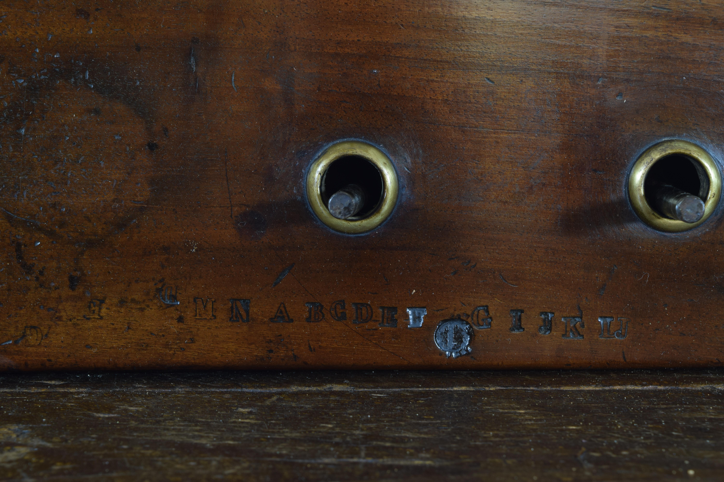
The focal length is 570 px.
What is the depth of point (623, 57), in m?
0.162
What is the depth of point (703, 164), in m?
0.156
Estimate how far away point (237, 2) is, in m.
0.159
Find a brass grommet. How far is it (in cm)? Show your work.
Location: (384, 196)
Edges: (320, 155), (386, 218)
Apparent span = √((386 − 320)² + (218 − 155)²) = 91 px
Real span ≈ 2.5 cm
Distance from the camera = focal length × real span / apparent span = 570 × 2.5 / 91 = 15.7 cm
